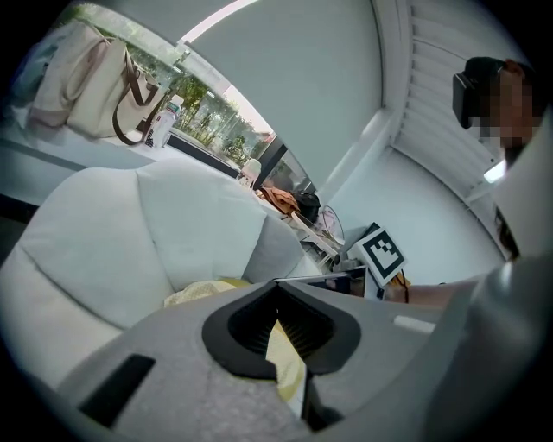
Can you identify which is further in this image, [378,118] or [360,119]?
[378,118]

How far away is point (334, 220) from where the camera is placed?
4.952ft

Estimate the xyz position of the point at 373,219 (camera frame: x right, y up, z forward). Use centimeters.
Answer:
(183.7, -7.8, 214.1)

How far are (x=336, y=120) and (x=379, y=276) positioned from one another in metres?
1.391

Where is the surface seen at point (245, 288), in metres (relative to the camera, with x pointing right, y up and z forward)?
(-0.022, -0.053, 0.086)

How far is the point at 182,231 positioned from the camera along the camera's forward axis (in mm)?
291

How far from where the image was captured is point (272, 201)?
1.010 meters

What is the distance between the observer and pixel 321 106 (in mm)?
808

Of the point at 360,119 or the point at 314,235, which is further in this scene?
the point at 360,119

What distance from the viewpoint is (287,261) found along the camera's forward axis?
535 mm

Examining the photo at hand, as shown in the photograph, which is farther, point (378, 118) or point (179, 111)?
point (378, 118)

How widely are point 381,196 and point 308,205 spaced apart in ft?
6.236

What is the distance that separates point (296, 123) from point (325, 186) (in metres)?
1.036

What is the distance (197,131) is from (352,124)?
1.605 meters

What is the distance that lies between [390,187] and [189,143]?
3088 millimetres

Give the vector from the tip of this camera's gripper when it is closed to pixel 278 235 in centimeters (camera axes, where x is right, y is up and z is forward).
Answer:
(0.3, -3.1, 44.6)

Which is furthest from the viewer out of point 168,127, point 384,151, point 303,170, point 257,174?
point 384,151

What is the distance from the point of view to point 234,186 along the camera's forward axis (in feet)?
1.549

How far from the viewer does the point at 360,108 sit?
43.56 inches

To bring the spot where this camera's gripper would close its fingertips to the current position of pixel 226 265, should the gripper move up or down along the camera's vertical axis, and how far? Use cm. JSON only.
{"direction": "down", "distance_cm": 11.7}

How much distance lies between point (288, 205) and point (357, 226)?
6.178 feet

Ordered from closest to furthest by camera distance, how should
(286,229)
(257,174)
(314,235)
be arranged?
(286,229) < (257,174) < (314,235)

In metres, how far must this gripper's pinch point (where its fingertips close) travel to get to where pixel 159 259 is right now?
0.301

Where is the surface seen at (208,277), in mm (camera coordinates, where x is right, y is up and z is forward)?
(-208, -192, 357)

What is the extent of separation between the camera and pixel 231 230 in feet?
1.402

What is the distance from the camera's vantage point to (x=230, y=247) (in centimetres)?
42.3

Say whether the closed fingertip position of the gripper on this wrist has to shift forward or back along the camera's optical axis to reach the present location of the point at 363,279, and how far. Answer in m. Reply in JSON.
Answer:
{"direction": "forward", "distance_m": 0.029}
